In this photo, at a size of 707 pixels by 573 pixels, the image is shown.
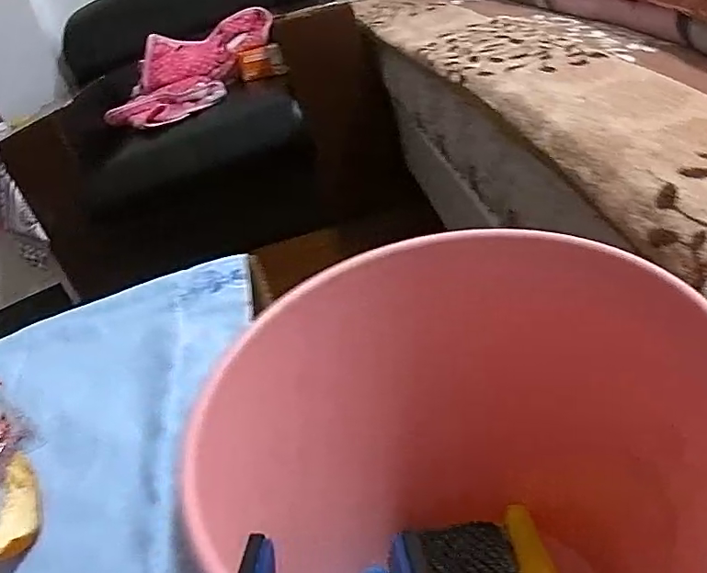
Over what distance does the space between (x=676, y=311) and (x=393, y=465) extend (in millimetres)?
180

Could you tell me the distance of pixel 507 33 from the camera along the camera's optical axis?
2.502 ft

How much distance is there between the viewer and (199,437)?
8.09 inches

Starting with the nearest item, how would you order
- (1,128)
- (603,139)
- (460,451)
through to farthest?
(460,451)
(603,139)
(1,128)

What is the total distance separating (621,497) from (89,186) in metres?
1.336

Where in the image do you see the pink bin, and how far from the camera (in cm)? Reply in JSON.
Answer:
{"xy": [476, 384], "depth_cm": 30.6}

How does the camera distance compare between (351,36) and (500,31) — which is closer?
(500,31)

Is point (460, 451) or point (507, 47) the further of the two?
point (507, 47)

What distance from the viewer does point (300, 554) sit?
0.244 m

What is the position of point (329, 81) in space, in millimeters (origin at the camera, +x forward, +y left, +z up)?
(1241, 51, 476)

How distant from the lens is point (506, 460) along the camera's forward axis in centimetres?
33.1

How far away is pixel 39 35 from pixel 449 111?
1.560 meters

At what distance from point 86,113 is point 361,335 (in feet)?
4.546

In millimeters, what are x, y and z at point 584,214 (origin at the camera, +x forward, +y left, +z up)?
(437, -187, 66)

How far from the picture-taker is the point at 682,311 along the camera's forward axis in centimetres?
21.6

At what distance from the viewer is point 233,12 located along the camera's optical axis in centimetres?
155.7

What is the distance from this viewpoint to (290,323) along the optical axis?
26.5 cm

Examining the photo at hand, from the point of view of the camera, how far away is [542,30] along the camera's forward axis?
0.725 metres
